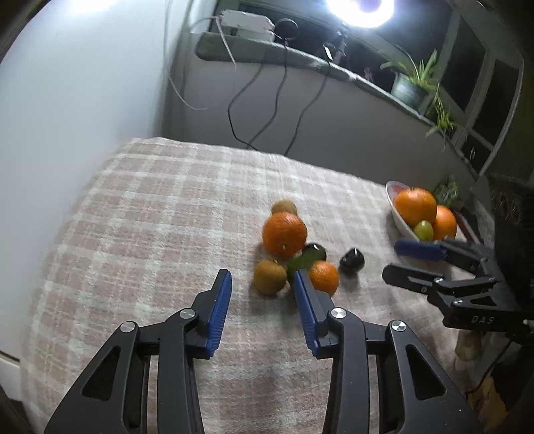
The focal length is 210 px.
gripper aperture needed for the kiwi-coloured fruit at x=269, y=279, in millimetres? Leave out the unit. 25
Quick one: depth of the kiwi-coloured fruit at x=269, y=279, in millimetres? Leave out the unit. 147
